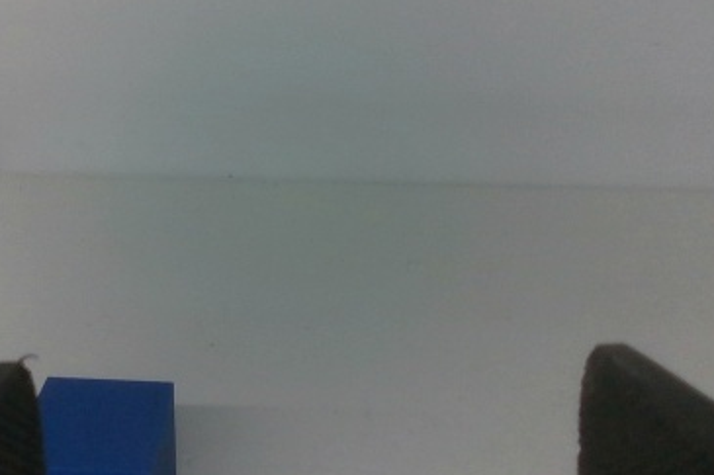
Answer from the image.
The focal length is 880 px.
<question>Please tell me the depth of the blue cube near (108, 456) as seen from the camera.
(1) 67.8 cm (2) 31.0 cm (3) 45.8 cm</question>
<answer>(2)</answer>
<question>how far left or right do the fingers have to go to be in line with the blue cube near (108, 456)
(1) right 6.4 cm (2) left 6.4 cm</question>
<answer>(2)</answer>
